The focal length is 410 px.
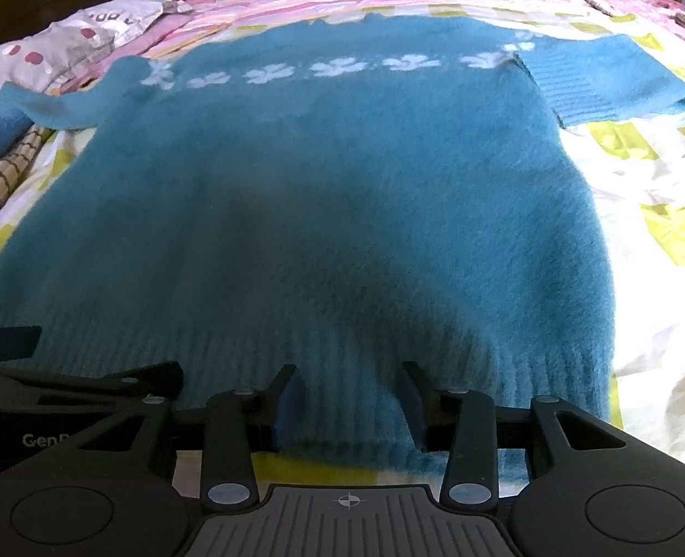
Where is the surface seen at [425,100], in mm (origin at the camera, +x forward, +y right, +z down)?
(285, 62, -134)

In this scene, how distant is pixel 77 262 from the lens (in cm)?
22.4

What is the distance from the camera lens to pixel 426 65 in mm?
332

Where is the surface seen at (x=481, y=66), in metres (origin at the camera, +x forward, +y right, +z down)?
(0.315, 0.123, -0.188)

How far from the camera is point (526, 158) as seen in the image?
0.223m

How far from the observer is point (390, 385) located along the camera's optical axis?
0.135 meters

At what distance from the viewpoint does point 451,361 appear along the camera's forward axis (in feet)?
0.466

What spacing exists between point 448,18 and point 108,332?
471 mm

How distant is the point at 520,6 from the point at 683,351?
0.677 m

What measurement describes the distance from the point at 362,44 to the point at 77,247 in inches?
13.58

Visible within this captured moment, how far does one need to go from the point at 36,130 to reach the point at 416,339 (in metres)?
0.558

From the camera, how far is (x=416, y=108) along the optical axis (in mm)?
279

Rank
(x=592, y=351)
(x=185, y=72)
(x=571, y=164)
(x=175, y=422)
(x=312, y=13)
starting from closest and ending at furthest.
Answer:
(x=175, y=422) < (x=592, y=351) < (x=571, y=164) < (x=185, y=72) < (x=312, y=13)

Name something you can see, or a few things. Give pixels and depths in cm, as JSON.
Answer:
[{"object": "bed", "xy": [679, 202], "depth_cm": 20.4}]

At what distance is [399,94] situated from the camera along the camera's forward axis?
296 mm

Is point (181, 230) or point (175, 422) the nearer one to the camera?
point (175, 422)

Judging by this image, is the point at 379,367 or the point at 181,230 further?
the point at 181,230

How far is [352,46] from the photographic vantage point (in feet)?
1.284
